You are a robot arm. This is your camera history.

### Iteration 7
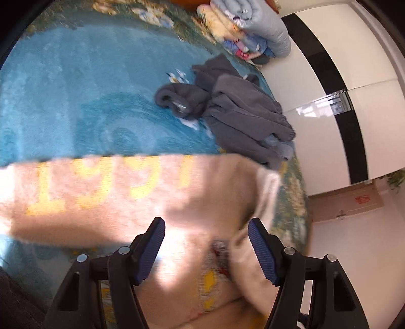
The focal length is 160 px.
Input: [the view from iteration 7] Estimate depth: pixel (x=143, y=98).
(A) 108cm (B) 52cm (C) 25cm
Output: C
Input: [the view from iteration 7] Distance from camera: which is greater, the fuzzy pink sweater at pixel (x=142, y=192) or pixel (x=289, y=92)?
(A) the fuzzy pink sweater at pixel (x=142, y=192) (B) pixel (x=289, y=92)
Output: B

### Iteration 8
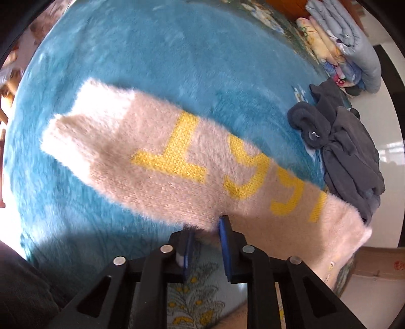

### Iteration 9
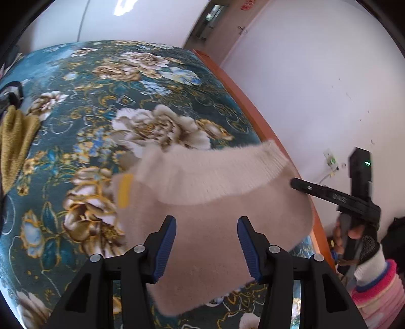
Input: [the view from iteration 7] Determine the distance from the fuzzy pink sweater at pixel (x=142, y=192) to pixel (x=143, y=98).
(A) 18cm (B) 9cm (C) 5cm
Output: A
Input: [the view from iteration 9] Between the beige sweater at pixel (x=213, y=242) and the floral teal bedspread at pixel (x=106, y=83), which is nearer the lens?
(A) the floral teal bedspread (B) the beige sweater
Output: B
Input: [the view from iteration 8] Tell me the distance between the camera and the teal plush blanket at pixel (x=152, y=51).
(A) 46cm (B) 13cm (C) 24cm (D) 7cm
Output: B
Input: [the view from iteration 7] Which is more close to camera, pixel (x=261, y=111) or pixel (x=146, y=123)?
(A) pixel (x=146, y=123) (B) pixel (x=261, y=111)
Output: A
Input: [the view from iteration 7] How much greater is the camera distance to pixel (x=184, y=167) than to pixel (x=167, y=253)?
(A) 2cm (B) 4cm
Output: B
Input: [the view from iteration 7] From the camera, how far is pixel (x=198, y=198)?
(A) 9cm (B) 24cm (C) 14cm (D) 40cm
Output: B
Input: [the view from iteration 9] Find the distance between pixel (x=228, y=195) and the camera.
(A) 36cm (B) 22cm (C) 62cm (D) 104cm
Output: B
